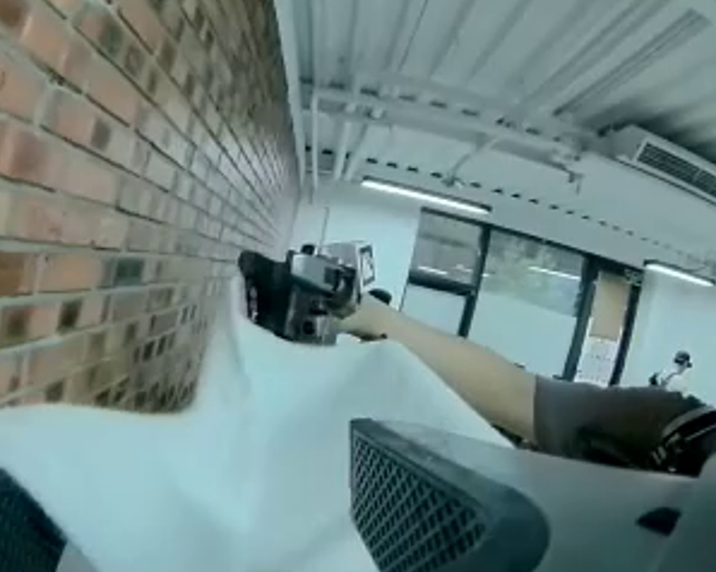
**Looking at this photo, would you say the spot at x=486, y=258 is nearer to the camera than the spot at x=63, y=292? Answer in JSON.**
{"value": false}

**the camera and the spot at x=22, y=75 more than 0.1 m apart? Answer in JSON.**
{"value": true}

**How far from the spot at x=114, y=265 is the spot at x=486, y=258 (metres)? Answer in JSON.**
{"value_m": 4.699}

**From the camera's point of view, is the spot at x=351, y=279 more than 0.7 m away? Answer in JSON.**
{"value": false}

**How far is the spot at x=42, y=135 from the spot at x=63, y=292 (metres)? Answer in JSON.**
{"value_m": 0.200}

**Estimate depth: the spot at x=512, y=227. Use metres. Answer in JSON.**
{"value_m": 4.580}

